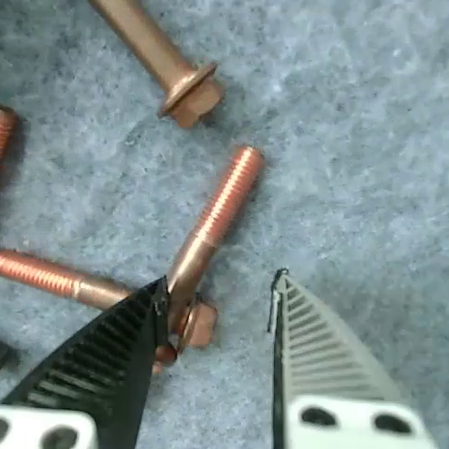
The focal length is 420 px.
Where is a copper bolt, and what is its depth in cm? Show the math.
Position in the image: (202, 242)
Opposite edges: (170, 305), (253, 148)
Apparent size = √((253 - 170)² + (305 - 148)²) = 178 px
True size ≈ 5.5 cm
Depth = focal length · true size / apparent size = 420 · 5.5 / 178 = 13.0 cm
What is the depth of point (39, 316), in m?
0.151
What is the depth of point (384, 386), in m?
0.079
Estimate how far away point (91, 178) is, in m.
0.131
